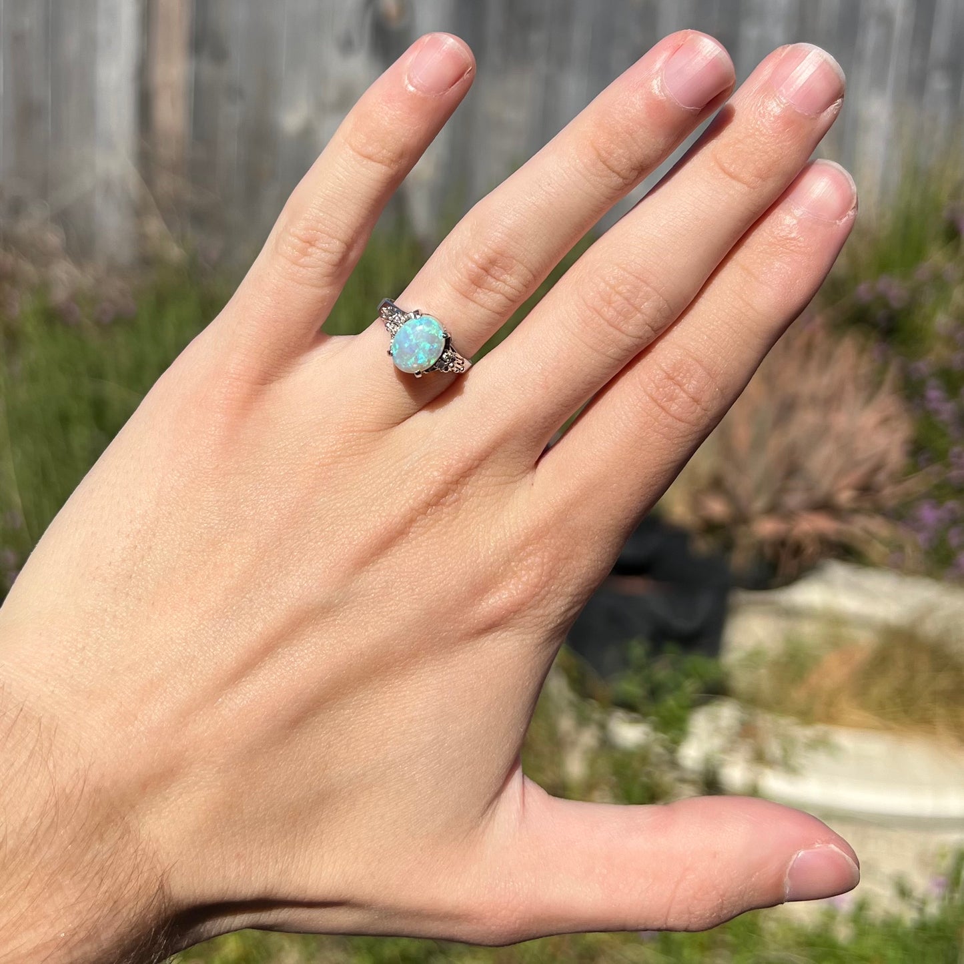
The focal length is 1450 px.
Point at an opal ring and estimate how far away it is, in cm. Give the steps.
Location: (419, 341)
Opposite edges: (378, 307), (458, 373)
Size in pixels = sqrt((458 - 378)^2 + (373 - 307)^2) = 104 px
Actual size: about 1.9 cm
Depth = focal length * actual size / size in pixels = 1450 * 1.9 / 104 = 26.5 cm
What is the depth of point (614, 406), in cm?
27.4
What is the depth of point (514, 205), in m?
0.271
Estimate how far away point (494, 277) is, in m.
0.274
